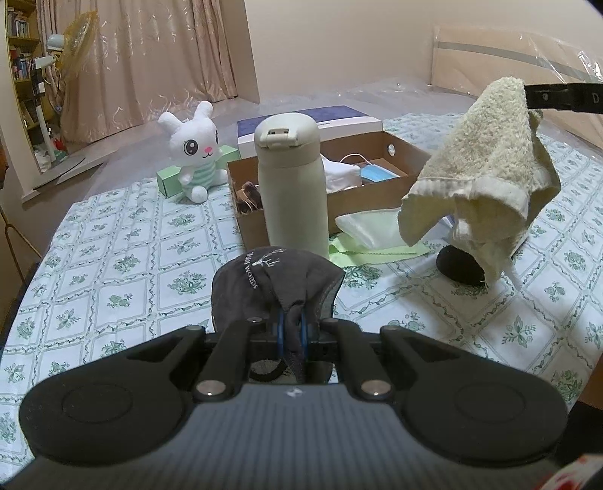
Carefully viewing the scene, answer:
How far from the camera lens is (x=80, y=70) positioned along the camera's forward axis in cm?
130.2

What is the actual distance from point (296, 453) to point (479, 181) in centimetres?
18.8

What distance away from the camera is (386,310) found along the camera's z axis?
27.5 cm

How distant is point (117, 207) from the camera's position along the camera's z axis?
555 millimetres

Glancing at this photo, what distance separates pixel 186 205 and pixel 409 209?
0.419 metres

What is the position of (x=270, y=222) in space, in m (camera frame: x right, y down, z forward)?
(-0.024, -0.017, 0.283)

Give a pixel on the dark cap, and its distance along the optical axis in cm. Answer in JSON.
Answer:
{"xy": [277, 278], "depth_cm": 15.5}

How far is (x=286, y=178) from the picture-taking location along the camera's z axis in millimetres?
245

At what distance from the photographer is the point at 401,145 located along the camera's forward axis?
0.498 m

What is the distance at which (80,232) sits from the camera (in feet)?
1.560

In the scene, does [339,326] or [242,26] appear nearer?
[339,326]

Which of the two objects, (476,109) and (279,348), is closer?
(279,348)

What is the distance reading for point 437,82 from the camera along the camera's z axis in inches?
59.58

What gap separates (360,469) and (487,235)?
0.192 meters

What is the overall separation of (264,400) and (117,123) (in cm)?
223.9

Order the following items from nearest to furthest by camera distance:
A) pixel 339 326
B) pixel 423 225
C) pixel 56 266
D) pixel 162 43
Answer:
pixel 339 326, pixel 423 225, pixel 56 266, pixel 162 43

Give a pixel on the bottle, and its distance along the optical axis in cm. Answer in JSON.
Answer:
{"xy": [292, 180], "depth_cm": 24.6}

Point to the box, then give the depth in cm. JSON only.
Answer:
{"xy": [377, 191], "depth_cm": 36.4}

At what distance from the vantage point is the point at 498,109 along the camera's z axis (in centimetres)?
14.9

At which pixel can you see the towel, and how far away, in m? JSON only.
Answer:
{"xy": [485, 158], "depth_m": 0.162}

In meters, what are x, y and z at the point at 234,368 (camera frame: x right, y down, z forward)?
(-0.016, 0.034, 0.068)
